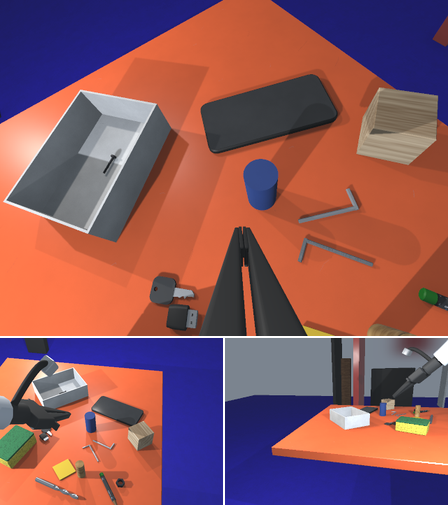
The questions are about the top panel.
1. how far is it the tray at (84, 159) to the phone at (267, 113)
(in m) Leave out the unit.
0.244
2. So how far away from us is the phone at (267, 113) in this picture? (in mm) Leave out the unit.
312
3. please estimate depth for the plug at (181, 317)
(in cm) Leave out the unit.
23.1
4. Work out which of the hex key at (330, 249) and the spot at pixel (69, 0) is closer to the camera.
hex key at (330, 249)
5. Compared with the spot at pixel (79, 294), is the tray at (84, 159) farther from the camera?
Yes.
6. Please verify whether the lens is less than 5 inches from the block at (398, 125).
No.
